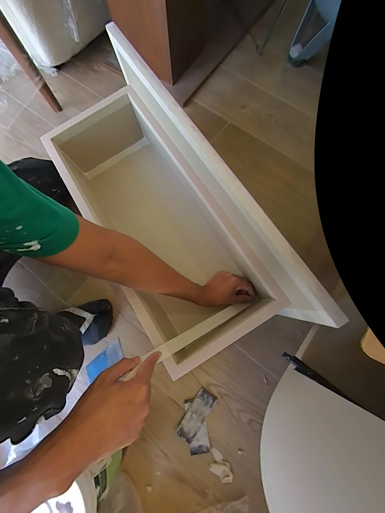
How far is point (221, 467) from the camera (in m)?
0.480
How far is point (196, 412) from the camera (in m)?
0.507
